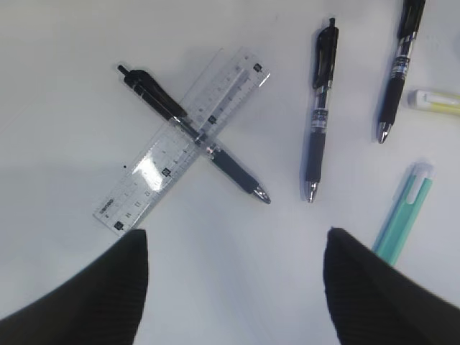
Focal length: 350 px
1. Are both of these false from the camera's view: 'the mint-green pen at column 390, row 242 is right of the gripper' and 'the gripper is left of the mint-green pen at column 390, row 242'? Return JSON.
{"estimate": "no"}
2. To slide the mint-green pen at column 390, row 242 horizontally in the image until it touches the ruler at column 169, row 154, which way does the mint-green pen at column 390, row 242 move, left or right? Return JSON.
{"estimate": "left"}
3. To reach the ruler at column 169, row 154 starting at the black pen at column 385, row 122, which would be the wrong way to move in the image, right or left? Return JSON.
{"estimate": "right"}
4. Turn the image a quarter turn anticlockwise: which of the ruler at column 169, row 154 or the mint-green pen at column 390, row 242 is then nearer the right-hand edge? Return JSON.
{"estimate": "the mint-green pen"}
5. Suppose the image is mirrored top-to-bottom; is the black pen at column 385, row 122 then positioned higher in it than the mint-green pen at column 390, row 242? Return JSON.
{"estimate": "no"}
